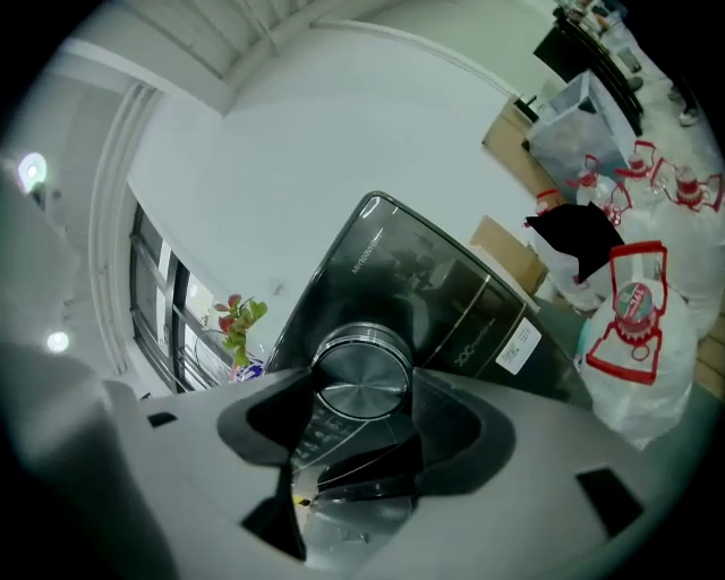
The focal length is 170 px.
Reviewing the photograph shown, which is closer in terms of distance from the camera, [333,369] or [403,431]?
[333,369]

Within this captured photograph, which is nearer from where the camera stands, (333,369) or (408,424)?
(333,369)

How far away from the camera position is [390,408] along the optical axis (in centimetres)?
10.6

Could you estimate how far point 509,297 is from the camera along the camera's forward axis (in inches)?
3.79

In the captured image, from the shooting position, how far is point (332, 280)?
109 millimetres

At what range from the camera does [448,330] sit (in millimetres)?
104

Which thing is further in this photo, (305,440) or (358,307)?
(305,440)

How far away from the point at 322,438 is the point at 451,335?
0.147 meters

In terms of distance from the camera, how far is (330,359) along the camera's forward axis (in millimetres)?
93

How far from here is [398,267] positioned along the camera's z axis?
103mm

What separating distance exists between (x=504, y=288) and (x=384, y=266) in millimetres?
84

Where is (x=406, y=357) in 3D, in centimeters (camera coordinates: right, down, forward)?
(2.5, 4.0, 9.1)

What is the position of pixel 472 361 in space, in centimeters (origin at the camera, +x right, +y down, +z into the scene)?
(7.9, 5.3, 10.4)

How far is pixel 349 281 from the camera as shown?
0.108 meters

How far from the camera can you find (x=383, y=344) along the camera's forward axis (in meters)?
0.090

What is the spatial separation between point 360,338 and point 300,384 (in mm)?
39

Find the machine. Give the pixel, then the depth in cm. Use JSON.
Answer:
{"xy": [436, 283], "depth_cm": 10.1}

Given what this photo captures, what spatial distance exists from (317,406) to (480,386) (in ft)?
0.392
